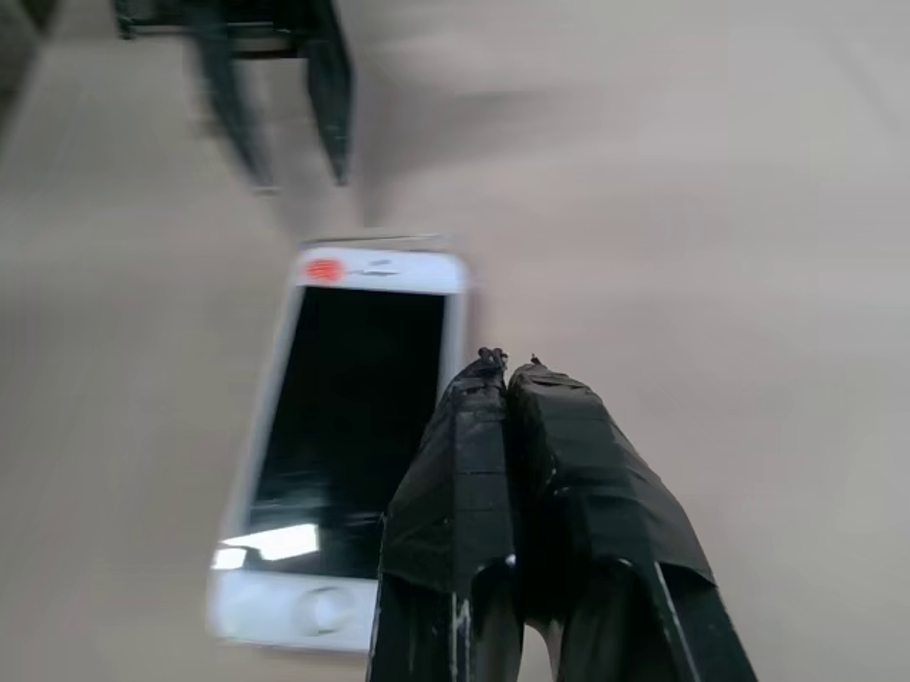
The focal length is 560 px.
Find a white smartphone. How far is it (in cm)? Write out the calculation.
Position in the image: (343, 446)
Opposite edges: (285, 646), (396, 252)
Apparent span = √((396 - 285)² + (646 - 252)²) = 409 px
True span ≈ 12.1 cm
Depth = focal length × true span / apparent span = 560 × 12.1 / 409 = 16.6 cm
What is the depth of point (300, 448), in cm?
15.9
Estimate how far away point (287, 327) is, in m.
0.18
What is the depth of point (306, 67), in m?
0.20
